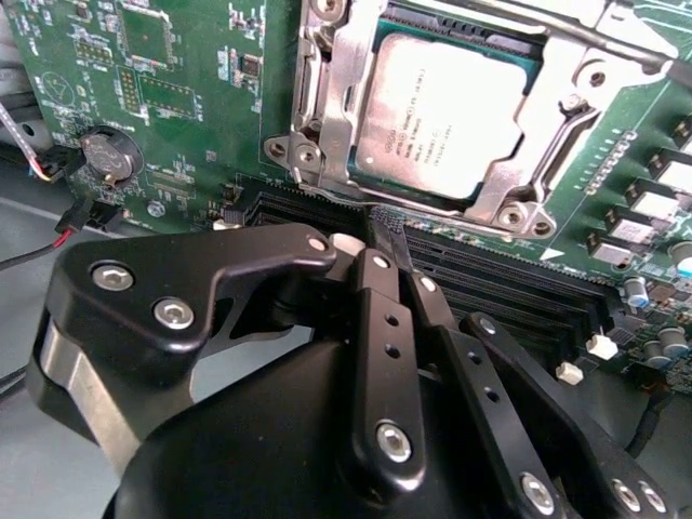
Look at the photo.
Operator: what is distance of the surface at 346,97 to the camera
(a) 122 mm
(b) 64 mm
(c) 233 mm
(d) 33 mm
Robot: a
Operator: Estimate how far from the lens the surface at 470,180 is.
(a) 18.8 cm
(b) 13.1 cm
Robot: b
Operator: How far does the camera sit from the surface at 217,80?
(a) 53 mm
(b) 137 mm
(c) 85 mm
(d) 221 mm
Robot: b
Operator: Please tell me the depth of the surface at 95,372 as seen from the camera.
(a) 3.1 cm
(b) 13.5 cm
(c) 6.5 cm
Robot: c
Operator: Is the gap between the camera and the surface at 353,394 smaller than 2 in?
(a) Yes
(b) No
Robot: b
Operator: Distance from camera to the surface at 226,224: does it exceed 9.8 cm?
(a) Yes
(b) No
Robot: a
